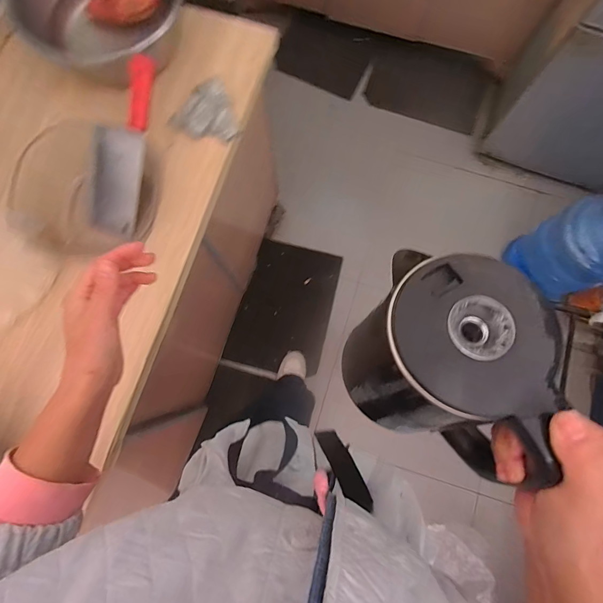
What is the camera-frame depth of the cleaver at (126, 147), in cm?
54.9
